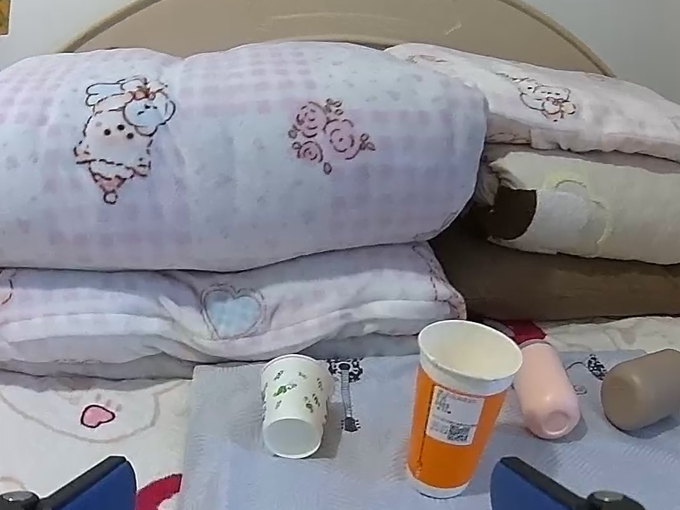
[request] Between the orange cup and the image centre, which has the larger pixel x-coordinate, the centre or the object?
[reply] the object
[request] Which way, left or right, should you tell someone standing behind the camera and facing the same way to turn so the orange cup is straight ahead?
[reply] right
